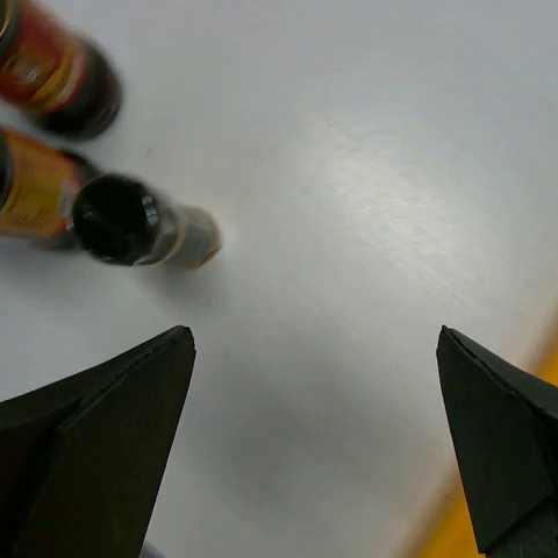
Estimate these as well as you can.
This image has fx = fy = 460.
The yellow-capped sauce bottle @ column 22, row 185 closer than 70 mm to the fingertips? Reply YES or NO. NO
What lateral correction lines the TCP up with the slim brown bottle @ column 20, row 52, in millimeters? 146 mm left
Estimate how much forward motion is left before the fingertips draw even with the slim brown bottle @ column 20, row 52. Report lengths in millimeters. 142 mm
